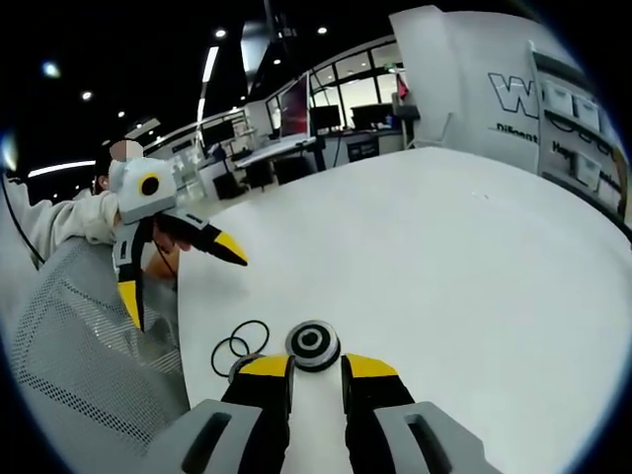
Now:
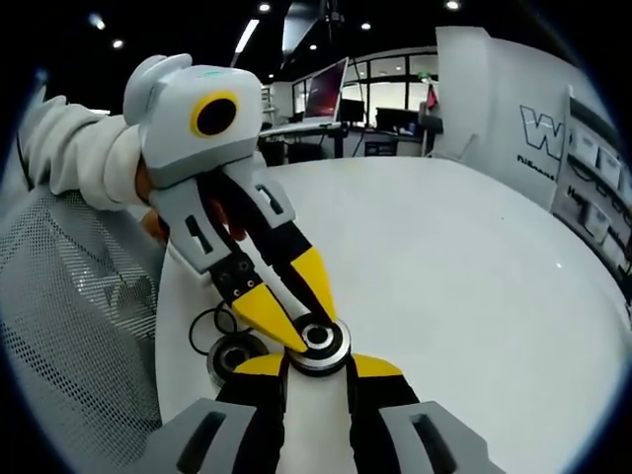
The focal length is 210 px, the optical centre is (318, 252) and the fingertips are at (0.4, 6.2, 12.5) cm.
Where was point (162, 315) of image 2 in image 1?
[185, 347]
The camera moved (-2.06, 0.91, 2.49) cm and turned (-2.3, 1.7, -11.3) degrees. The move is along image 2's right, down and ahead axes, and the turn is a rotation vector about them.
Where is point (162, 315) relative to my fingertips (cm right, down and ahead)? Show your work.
In image 1: (185, 347)
Lens distortion: too large to triangulate
Estimated depth ≈ 14.9 cm
Right of the camera ≈ -14.5 cm
Down from the camera ≈ 5.8 cm
From the fingertips = (right, down, depth) - fingertips = (-14.5, 5.8, 14.9) - (0.4, 6.2, 12.5) = (-14.9, -0.4, 2.4) cm
Between the fingers? no
